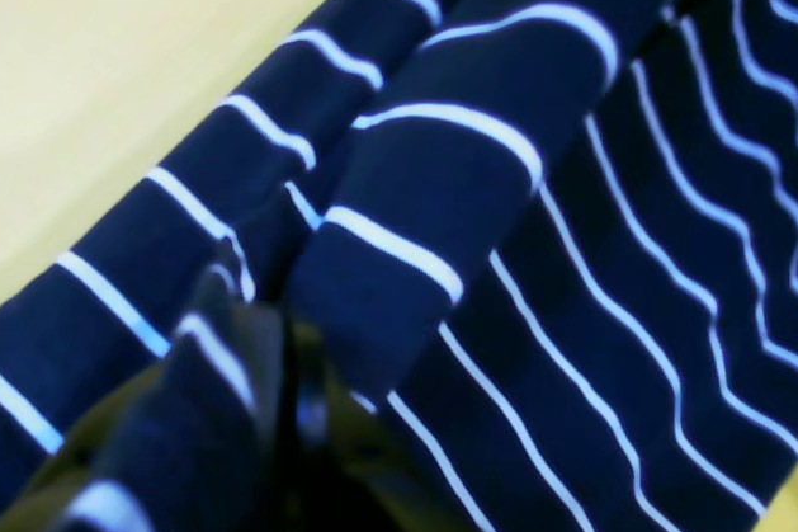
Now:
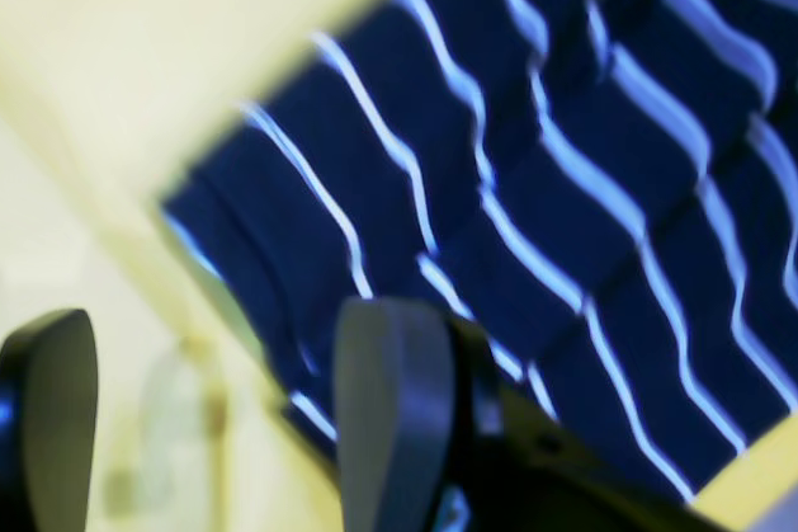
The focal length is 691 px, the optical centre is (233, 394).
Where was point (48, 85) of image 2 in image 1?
out of view
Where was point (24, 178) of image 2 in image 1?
out of view
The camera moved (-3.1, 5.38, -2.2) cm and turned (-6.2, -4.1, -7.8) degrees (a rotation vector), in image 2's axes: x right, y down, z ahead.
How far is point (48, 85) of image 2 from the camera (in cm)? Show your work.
Same point in image 1: out of view, so can't triangulate
Depth by eye ≈ 17.1 cm
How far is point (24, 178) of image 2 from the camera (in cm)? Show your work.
Same point in image 1: out of view, so can't triangulate
Depth by eye ≈ 17.3 cm
